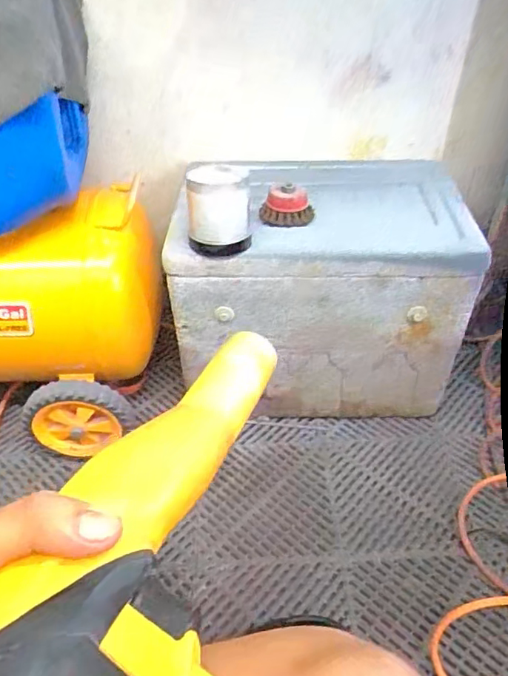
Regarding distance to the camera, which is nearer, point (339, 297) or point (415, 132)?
point (339, 297)

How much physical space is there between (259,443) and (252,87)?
56.6 centimetres

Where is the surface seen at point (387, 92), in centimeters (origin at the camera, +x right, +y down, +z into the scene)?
(21.6, -39.6, 87.9)

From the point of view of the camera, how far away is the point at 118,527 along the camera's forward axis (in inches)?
8.10

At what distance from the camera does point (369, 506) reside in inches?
31.55

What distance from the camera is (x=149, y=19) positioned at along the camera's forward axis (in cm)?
77.2

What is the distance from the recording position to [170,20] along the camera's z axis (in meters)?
0.774

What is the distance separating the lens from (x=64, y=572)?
0.659 feet

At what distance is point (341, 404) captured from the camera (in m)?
0.887

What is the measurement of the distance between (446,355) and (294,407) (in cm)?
25.1

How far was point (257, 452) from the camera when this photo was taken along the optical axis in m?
0.872

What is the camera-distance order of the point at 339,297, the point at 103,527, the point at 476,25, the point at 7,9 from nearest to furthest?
1. the point at 103,527
2. the point at 7,9
3. the point at 339,297
4. the point at 476,25

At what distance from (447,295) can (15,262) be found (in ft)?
1.991

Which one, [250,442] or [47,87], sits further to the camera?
[250,442]

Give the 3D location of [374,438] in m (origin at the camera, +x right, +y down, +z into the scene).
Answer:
(0.196, 0.164, 0.888)

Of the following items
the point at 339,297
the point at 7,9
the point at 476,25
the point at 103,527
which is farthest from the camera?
the point at 476,25

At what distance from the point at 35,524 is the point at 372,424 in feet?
2.517

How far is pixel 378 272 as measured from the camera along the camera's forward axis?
709 mm

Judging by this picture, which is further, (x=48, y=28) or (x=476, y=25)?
(x=476, y=25)

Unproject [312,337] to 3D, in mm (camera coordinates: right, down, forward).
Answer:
(84, -1, 781)

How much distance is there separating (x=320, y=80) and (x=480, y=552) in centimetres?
73.5

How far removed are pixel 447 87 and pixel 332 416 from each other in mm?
601

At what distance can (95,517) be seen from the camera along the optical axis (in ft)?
0.680
